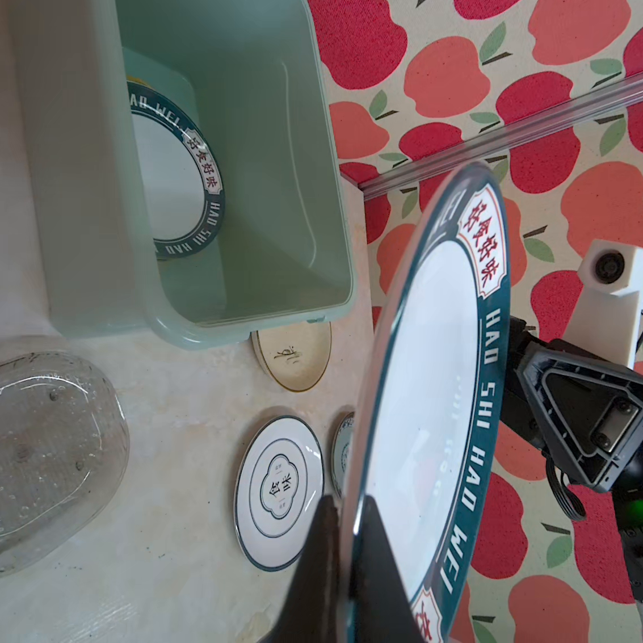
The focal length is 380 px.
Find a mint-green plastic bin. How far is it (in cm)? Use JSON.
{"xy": [203, 29], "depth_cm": 44.6}
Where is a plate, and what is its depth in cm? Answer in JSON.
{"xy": [279, 483], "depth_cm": 54.1}
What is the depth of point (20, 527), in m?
0.302
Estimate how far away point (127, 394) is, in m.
0.388
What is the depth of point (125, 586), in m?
0.358
